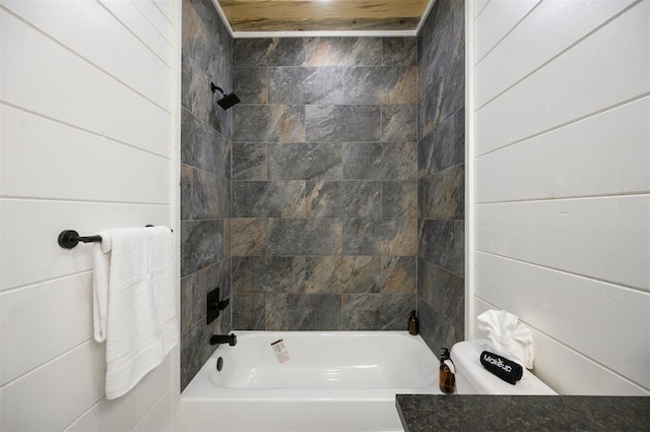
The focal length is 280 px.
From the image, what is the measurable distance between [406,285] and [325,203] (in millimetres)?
898

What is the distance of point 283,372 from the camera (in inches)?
83.5

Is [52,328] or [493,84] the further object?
[493,84]

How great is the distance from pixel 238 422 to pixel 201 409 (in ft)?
0.66

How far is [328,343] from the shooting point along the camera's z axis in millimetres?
2168

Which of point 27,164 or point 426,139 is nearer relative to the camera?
point 27,164

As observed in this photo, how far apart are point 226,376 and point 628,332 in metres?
2.01

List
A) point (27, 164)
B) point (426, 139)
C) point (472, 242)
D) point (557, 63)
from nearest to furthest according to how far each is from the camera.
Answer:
point (27, 164) → point (557, 63) → point (472, 242) → point (426, 139)

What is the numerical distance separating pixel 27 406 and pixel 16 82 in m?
0.77

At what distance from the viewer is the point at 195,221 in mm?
1594

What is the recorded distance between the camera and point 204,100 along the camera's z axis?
5.56 ft

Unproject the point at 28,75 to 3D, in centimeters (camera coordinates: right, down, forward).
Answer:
(-72, -34, 68)

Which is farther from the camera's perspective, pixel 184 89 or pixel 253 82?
pixel 253 82

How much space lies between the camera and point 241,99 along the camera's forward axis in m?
2.21

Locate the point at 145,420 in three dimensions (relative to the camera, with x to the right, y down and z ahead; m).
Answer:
(-0.74, 0.84, 1.16)

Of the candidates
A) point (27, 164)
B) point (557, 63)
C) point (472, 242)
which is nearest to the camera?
point (27, 164)

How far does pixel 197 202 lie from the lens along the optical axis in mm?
1613

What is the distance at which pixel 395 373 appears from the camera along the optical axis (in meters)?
2.05

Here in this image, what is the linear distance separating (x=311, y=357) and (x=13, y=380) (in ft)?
5.86

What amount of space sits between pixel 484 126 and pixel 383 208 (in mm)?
1051

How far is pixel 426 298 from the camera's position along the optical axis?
6.44ft

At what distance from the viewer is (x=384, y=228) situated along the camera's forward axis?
2.19 m

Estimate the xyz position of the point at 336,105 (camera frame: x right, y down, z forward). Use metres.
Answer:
(0.09, -0.86, 2.19)
